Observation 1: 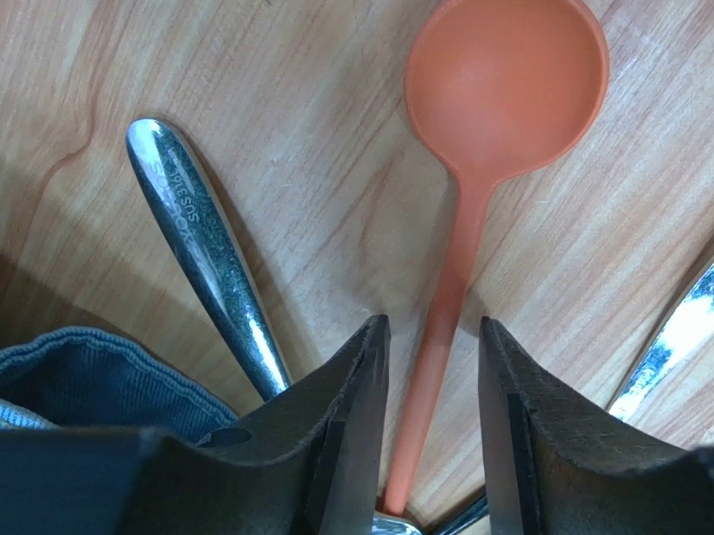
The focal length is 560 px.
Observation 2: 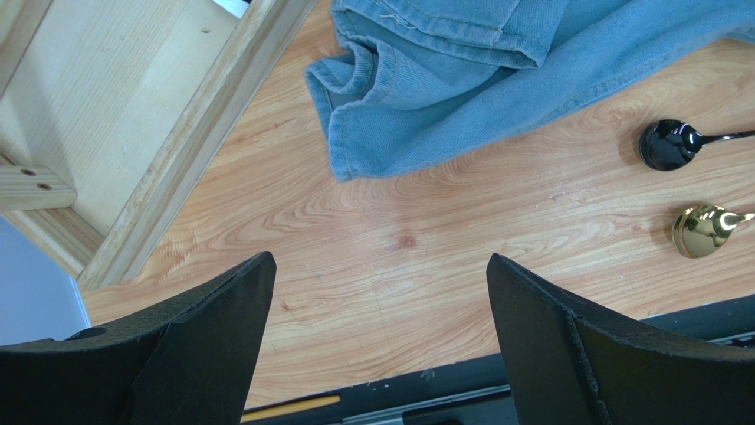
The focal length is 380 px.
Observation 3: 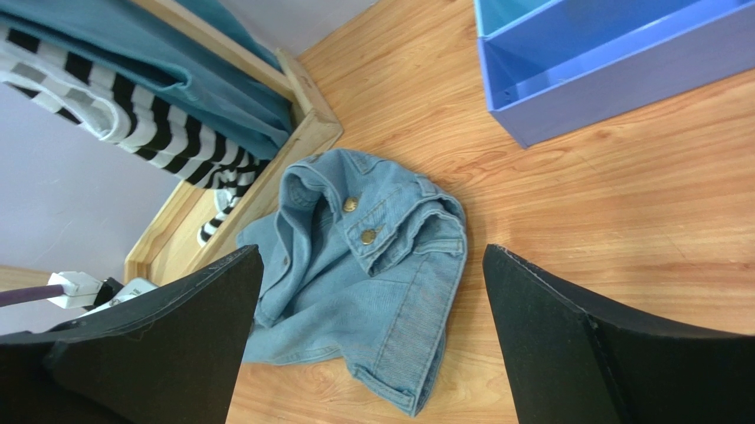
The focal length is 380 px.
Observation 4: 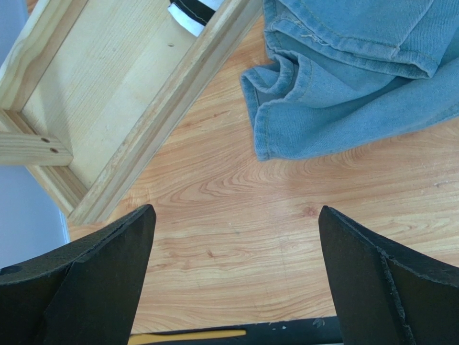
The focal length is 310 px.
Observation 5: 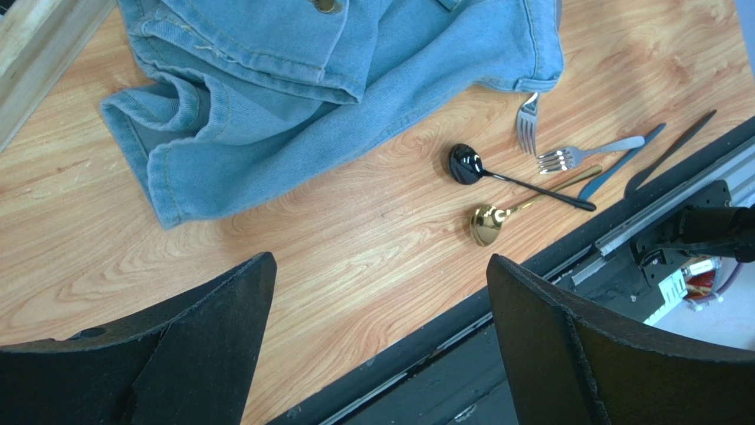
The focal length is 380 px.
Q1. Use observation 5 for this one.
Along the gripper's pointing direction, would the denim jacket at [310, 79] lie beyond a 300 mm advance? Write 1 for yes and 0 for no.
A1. 0

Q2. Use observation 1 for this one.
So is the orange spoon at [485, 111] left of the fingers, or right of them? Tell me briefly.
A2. It's right for the orange spoon at [485, 111].

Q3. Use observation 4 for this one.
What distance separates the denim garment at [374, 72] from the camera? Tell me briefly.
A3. Looks like 301 mm.

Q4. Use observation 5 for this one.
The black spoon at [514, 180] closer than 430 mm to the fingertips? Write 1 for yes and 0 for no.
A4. 1

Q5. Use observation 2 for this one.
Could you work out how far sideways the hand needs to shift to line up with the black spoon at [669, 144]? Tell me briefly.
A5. Roughly 211 mm right.

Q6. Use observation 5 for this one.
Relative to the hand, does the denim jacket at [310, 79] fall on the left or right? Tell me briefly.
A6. My answer: left.

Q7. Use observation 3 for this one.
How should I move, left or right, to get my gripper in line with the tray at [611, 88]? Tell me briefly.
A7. Going by the photo, right.

